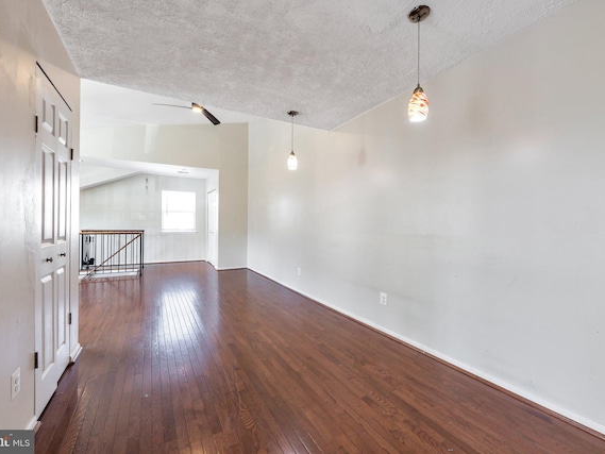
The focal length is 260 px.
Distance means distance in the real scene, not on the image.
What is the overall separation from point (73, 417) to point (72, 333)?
908 millimetres

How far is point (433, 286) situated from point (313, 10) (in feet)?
7.79

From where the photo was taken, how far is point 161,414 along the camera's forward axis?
168 cm

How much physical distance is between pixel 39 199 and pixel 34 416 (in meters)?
1.27

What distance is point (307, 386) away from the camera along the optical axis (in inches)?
78.1

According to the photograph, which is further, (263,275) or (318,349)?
(263,275)

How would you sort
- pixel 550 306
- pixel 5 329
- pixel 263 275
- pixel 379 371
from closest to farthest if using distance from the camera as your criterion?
pixel 5 329
pixel 550 306
pixel 379 371
pixel 263 275

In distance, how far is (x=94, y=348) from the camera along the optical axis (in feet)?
8.25

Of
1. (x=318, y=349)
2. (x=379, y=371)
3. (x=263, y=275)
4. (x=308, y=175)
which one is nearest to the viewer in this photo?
(x=379, y=371)

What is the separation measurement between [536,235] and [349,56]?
191 centimetres

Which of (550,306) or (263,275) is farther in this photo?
(263,275)

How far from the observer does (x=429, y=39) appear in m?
1.95

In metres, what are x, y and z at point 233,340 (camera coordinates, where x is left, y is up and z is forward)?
(0.72, -1.18, 2.72)

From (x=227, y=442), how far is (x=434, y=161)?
2.63m

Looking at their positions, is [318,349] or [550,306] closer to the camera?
[550,306]

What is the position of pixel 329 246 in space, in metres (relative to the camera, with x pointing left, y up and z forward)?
(-0.39, -0.28, 3.86)

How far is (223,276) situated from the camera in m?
5.81

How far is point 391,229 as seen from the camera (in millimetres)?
2874

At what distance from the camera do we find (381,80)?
2479 mm

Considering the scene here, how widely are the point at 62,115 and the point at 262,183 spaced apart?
417 centimetres

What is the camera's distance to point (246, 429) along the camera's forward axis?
1562 mm

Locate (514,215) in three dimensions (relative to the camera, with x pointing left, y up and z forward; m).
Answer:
(-1.54, 0.09, 1.92)

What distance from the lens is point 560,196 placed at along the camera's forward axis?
1.71 m
